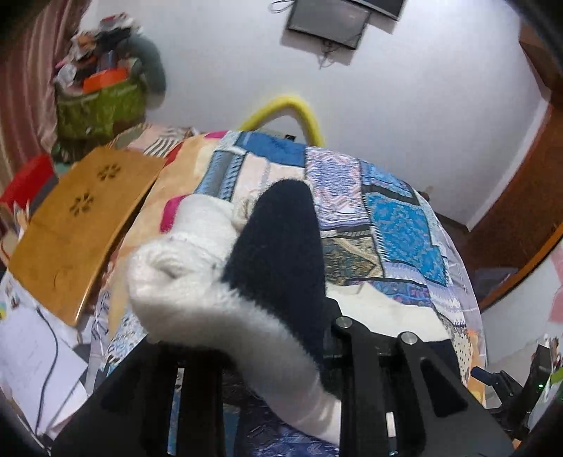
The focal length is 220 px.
does the spot at [392, 206] exceed 100 cm in distance from the camera
A. Yes
B. No
Answer:
B
How far away from the viewer does the spot at [120, 130] sit?
A. 102 cm
B. 68 cm
Answer:
B
What's the depth to the spot at [406, 142]?
A. 277 cm
B. 188 cm
C. 86 cm
D. 127 cm
Answer:
D
